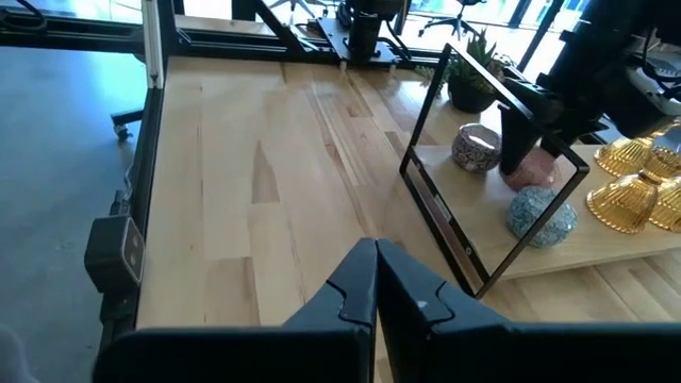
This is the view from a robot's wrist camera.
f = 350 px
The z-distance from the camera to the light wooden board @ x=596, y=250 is 37.2 cm.
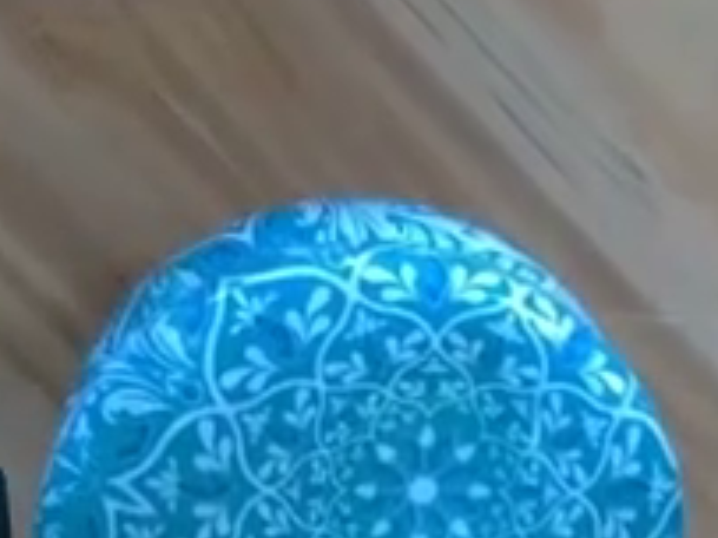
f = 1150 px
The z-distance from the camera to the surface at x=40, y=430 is 14.1 cm.
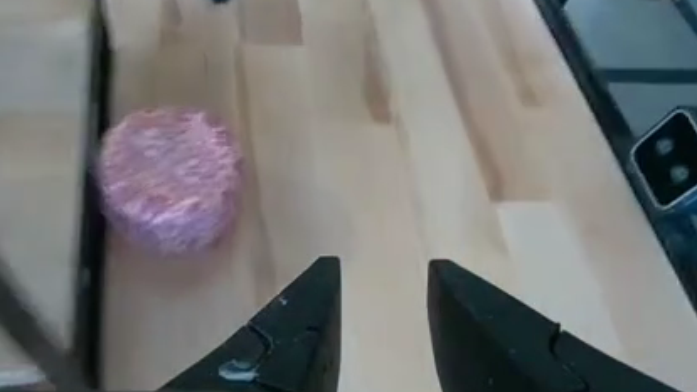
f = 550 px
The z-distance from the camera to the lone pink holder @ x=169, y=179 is 22.7 cm.
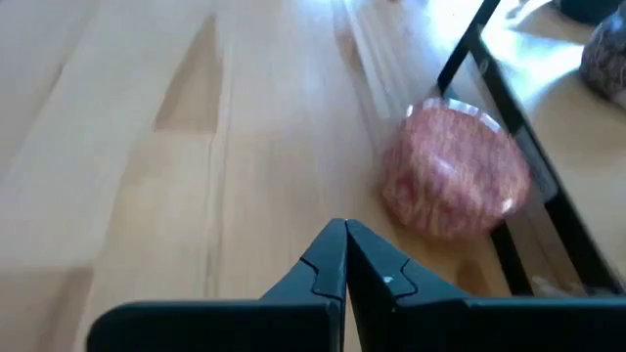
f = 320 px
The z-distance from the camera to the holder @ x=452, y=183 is 13.0 cm.
